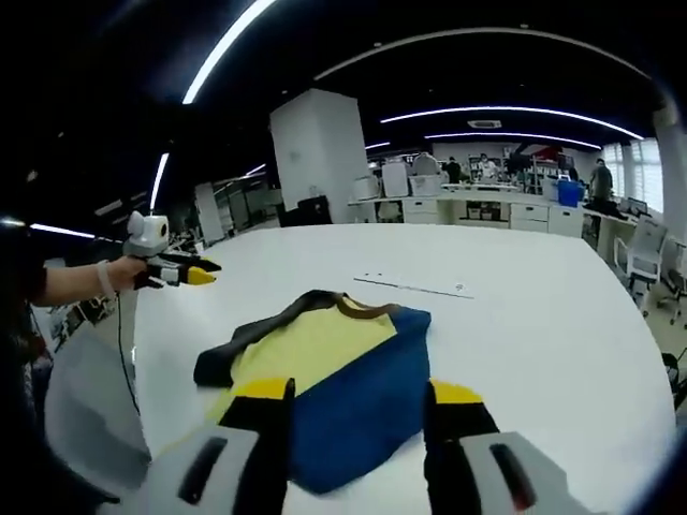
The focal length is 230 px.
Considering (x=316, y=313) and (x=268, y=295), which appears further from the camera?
(x=268, y=295)

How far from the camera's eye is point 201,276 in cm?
31.1

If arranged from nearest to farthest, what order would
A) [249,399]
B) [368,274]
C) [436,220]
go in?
[249,399]
[368,274]
[436,220]

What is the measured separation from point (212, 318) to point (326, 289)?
0.305 meters

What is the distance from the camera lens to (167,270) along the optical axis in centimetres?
28.4

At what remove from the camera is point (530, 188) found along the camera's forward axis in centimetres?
378.2

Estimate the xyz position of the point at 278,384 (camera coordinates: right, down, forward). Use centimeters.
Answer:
(-3.4, 4.8, 8.8)

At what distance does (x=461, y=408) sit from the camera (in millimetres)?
71

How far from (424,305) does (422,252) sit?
0.306m

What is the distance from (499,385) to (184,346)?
57.0 cm

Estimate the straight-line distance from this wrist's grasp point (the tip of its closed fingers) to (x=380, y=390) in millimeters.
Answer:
132

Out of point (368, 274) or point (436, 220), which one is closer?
point (368, 274)

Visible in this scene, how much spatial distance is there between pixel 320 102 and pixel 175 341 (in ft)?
10.593

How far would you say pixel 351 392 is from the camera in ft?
0.765

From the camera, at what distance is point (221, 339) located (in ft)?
1.279

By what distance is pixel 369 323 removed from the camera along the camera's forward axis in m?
0.375

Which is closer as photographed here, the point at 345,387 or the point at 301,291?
the point at 345,387

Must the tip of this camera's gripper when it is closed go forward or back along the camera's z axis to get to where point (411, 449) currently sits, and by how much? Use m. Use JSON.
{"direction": "forward", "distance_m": 0.040}

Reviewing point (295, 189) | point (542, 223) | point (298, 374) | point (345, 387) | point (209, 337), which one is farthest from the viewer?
point (295, 189)

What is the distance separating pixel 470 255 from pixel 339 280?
38.0cm

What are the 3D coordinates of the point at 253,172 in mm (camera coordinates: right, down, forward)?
(-2849, -2913, 5458)

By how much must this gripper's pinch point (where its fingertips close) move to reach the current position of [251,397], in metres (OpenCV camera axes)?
(-0.054, -0.004, -0.050)

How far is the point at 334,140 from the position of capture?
270.5 cm

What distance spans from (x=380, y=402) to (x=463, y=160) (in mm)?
6708

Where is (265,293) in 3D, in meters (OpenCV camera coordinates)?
(-0.238, 0.048, 0.571)

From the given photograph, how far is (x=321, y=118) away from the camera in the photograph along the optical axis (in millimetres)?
2473

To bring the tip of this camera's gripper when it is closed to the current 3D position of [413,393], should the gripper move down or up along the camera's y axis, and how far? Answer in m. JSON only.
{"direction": "down", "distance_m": 0.078}
